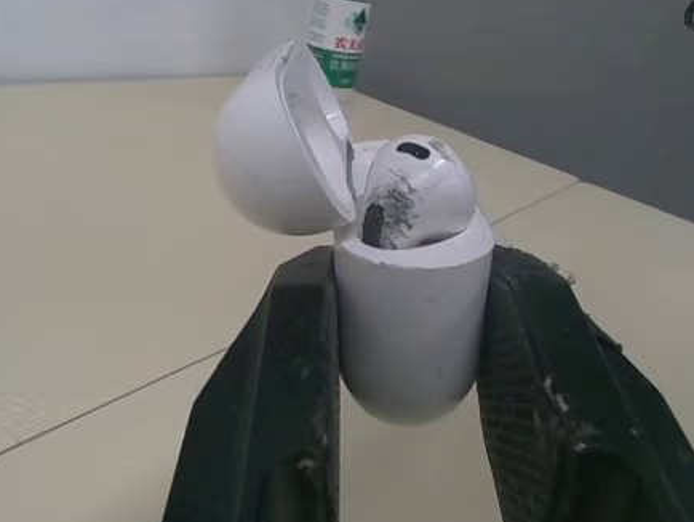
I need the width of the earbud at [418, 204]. roughly 1.4cm
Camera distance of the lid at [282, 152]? roughly 7.2cm
